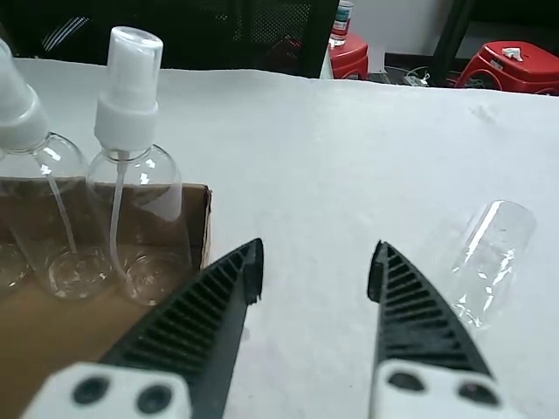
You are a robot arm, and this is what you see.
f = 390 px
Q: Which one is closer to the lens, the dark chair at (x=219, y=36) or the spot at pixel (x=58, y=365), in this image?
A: spot at pixel (x=58, y=365)
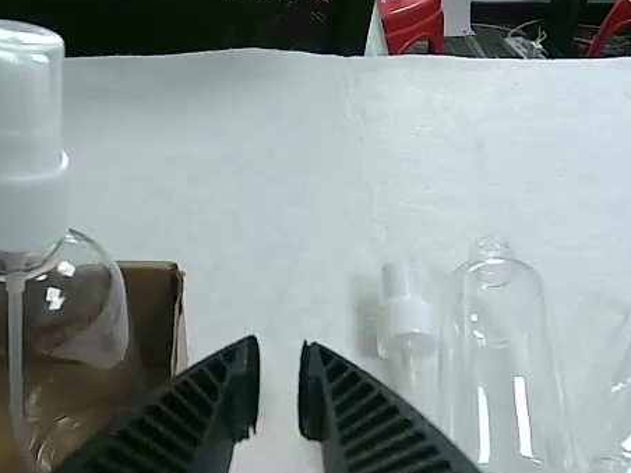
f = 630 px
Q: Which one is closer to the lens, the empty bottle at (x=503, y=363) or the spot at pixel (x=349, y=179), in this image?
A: empty bottle at (x=503, y=363)
